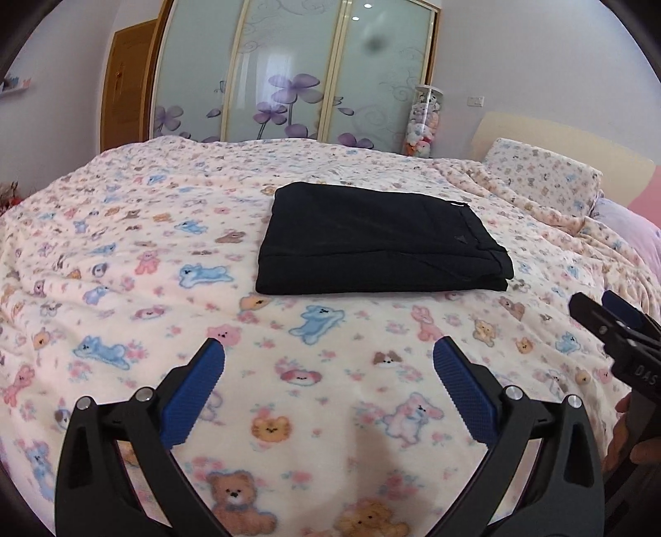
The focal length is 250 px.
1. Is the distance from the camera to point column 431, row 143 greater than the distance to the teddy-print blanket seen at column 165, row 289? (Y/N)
Y.
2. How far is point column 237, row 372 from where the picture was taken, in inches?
5.9 in.
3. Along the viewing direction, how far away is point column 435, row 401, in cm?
14.4 cm.
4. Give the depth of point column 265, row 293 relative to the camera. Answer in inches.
8.7 in.
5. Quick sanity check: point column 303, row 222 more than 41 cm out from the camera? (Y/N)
N.
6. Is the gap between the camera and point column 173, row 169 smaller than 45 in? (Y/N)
Y.
